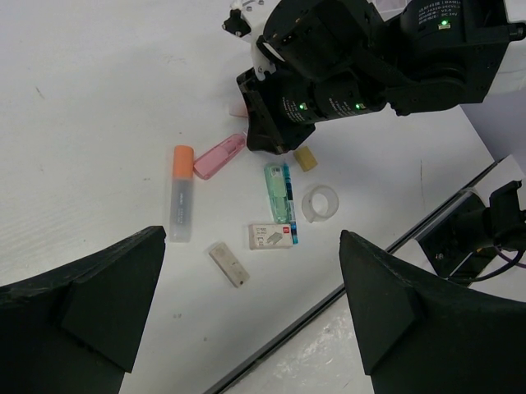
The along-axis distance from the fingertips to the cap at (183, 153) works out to 20.7 cm.
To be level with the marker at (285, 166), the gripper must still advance 24.6 cm.
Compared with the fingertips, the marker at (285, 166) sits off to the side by 3.6 cm to the right.
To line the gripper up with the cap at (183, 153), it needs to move 9.1 cm to the left.
